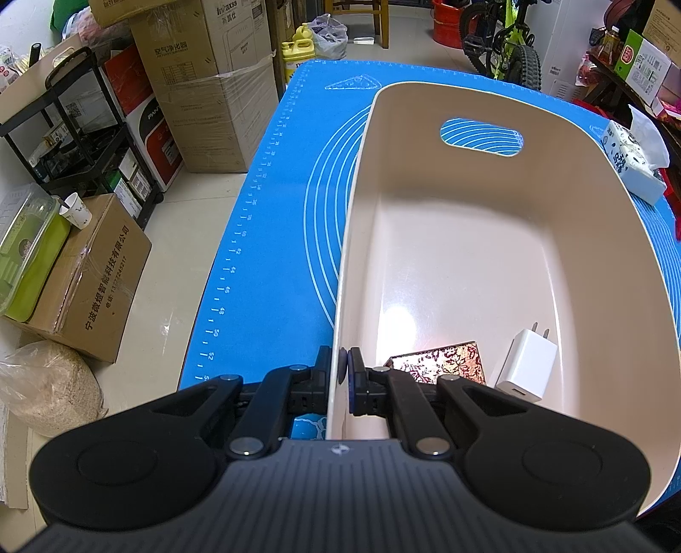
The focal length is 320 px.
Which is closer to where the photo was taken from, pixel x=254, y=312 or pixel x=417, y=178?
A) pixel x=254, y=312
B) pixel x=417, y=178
A
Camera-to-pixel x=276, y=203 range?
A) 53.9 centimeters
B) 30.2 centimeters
B
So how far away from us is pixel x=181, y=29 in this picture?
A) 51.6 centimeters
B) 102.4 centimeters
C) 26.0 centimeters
A
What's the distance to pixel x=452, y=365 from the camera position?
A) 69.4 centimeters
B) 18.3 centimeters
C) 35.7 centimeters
B
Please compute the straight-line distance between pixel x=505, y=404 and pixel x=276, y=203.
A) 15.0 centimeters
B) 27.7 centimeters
B
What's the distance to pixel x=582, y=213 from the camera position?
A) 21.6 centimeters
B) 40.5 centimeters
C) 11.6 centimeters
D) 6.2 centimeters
A
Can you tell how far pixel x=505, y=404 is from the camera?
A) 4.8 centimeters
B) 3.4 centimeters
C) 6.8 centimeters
C
